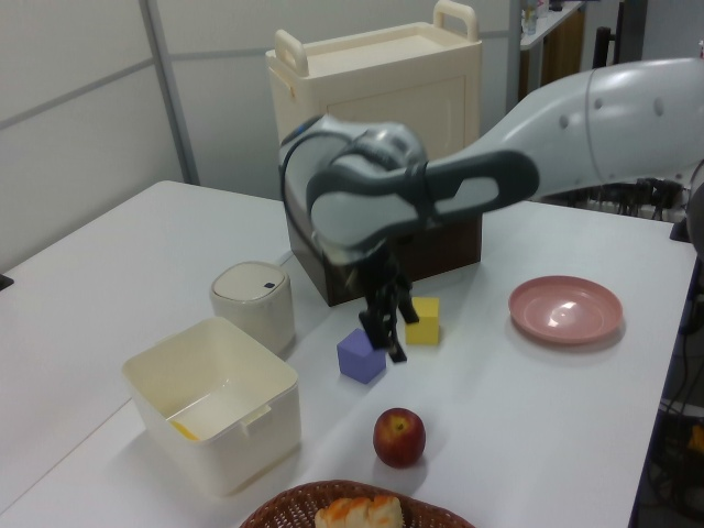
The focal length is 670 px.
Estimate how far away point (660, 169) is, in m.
0.62
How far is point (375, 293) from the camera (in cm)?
90.1
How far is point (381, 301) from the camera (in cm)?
90.6
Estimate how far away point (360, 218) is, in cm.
71.4
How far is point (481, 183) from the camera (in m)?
0.65
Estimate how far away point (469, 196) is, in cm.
66.5
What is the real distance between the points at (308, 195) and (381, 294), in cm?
22.4
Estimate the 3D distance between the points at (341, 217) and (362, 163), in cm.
6.7
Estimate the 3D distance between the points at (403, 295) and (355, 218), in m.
0.28
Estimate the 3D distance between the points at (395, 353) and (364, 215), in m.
0.28
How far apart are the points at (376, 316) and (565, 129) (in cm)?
36.0
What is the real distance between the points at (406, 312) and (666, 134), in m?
0.50
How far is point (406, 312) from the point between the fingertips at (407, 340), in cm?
4.7
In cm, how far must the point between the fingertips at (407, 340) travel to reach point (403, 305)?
5.5
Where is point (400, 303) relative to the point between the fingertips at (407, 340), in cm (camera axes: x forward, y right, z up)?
2.2, -0.8, 5.3
